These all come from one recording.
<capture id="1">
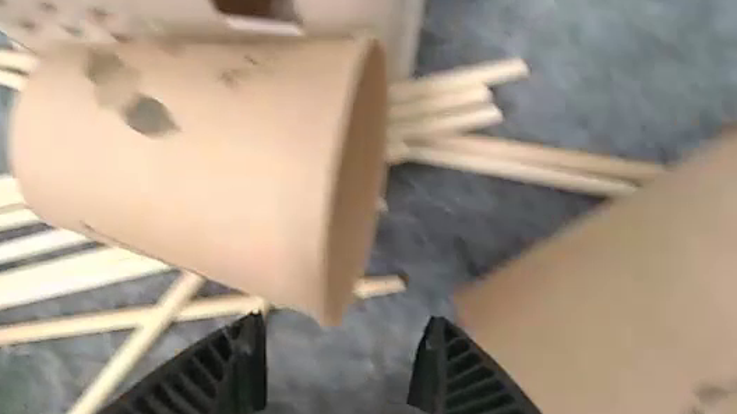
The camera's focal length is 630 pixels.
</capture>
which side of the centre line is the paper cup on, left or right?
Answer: left
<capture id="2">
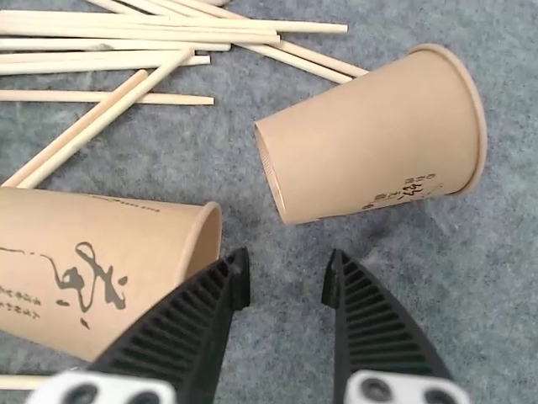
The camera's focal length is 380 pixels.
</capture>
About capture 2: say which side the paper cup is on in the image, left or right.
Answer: right
